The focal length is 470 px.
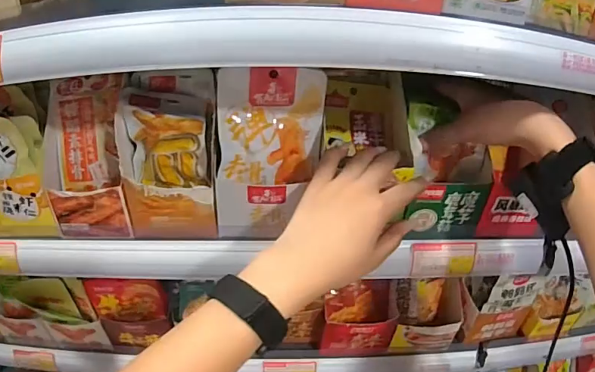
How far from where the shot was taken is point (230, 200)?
16.26 inches

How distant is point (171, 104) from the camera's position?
0.41 metres

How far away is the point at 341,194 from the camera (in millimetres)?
355

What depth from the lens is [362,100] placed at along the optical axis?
47.4cm

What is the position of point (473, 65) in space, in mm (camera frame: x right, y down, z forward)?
(124, -86, 304)

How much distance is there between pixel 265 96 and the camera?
15.42 inches

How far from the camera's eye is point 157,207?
1.317 feet

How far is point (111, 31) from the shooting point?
0.29 m

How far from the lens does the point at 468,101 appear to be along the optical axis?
0.40m

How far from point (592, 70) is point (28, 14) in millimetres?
436

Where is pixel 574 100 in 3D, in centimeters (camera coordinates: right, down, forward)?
(34.0, -11.0, 49.1)

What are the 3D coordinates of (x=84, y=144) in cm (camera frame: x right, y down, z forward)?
(-20.5, -4.4, 41.8)

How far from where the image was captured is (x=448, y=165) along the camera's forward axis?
435 mm
